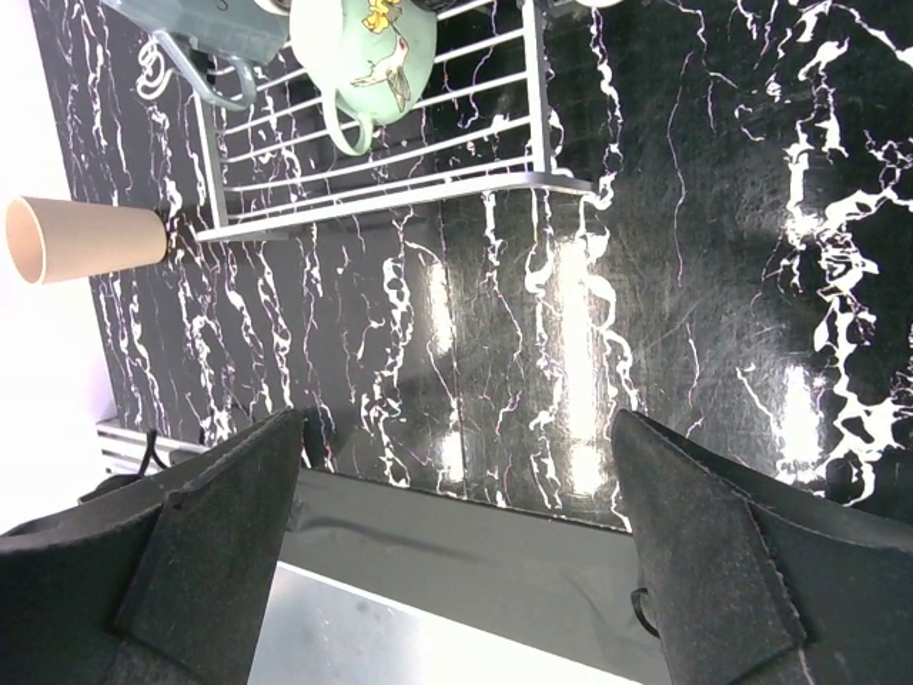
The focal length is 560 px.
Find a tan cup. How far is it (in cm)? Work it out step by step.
Pixel: (83, 237)
Opposite edges: (85, 203), (85, 276)
Size in the image = 276 − 203 = 73 px
Physical size ≈ 7.3 cm
Depth = focal length × physical size ÷ size in the image = 560 × 7.3 ÷ 73 = 56.0 cm
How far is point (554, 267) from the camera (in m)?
0.382
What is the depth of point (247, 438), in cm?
11.7
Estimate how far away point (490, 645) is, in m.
0.483
